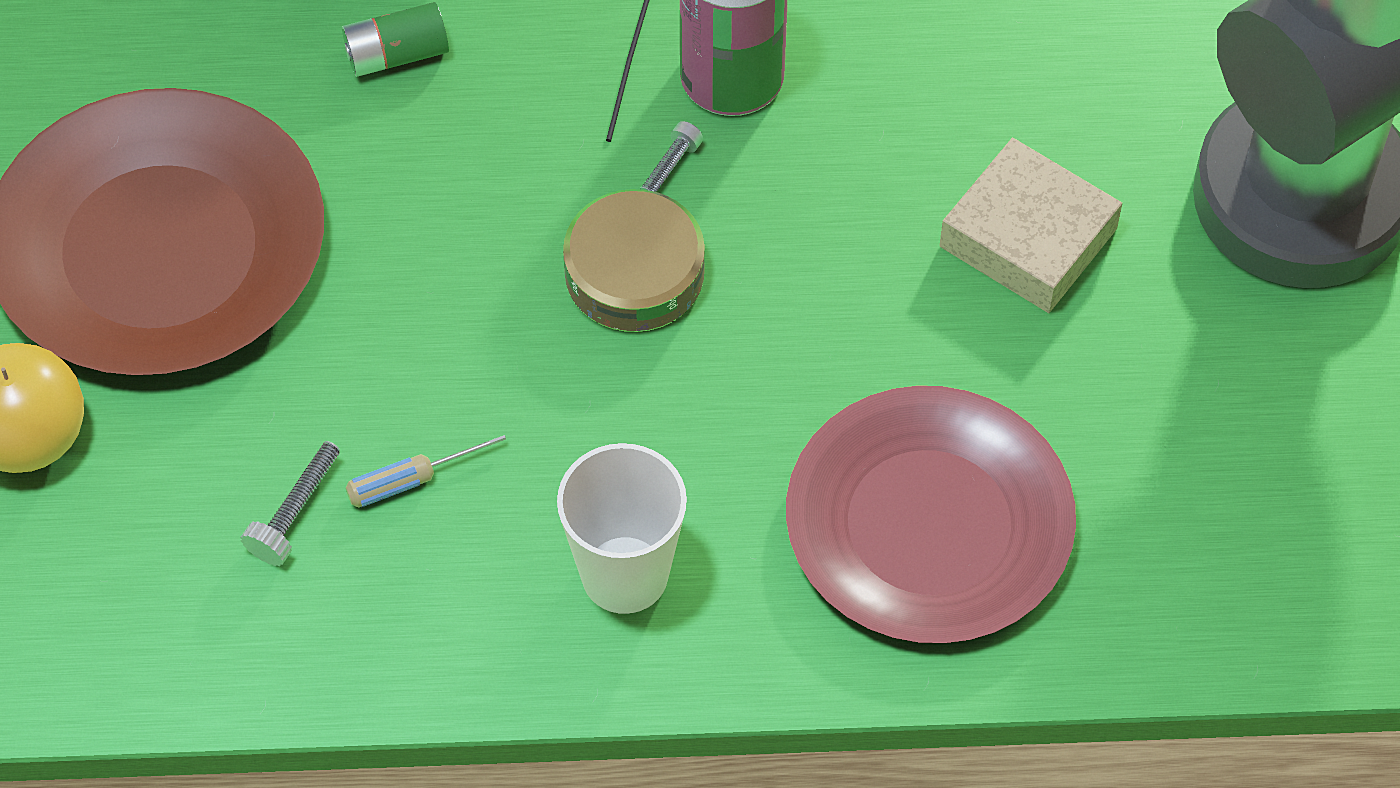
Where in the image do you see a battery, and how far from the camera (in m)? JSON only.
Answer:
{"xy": [395, 39], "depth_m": 2.023}

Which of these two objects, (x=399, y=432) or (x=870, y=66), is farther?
(x=870, y=66)

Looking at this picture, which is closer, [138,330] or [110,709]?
[110,709]

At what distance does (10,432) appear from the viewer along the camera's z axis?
6.072 ft

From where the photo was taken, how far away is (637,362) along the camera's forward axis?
6.371 feet

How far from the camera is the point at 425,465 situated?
1.888 m

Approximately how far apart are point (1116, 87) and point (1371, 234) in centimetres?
19.6

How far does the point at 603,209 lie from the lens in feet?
6.412

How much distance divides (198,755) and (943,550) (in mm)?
442

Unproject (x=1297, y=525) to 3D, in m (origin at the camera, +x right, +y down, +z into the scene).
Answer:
(0.349, 0.077, 1.888)

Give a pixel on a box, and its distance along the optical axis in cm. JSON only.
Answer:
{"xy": [1030, 224], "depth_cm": 195.5}

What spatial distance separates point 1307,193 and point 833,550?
358 millimetres

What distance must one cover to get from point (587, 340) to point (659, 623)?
0.194 m

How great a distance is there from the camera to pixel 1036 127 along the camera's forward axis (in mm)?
2027

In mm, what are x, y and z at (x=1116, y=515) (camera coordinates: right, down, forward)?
(244, 71, 1891)

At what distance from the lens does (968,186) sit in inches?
78.93

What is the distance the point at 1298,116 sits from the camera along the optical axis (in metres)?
1.835

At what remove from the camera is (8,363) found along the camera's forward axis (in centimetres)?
186.1
